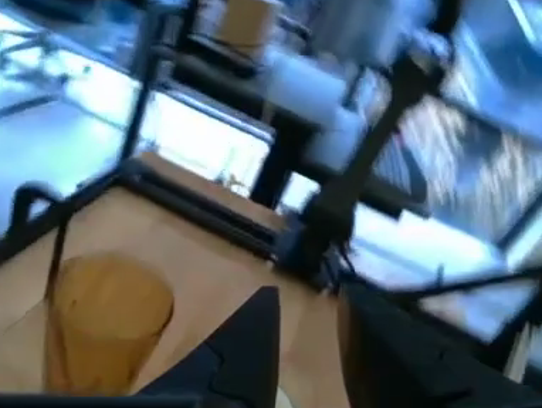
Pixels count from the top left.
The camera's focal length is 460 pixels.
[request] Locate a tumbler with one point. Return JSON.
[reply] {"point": [105, 319]}
